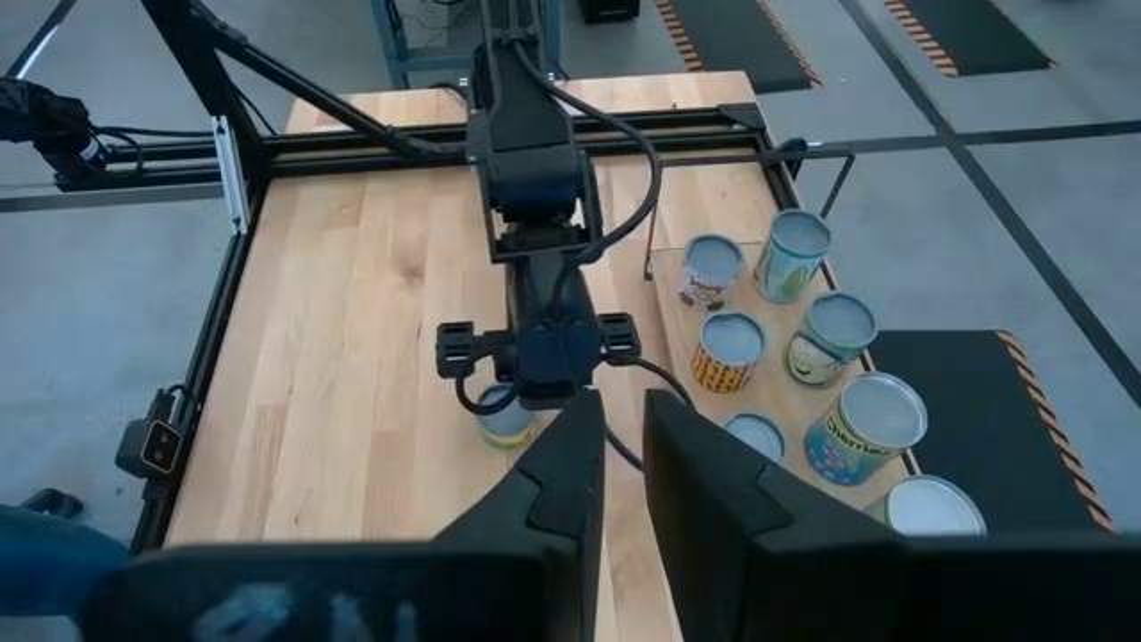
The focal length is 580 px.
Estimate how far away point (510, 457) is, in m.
0.597
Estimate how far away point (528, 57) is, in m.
0.402
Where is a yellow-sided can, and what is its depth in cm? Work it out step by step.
Pixel: (731, 341)
Edges: (719, 391), (739, 313)
Size in pixels = √((739 - 719)² + (391 - 313)²) = 81 px
True size ≈ 8.0 cm
Depth = focal length · true size / size in pixels = 580 · 8.0 / 81 = 57.3 cm
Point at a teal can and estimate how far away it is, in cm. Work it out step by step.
Pixel: (797, 243)
Edges: (774, 302), (809, 212)
Size in pixels = √((809 - 774)² + (302 - 212)²) = 97 px
True size ≈ 10.3 cm
Depth = focal length · true size / size in pixels = 580 · 10.3 / 97 = 61.6 cm
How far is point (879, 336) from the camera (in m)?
1.655
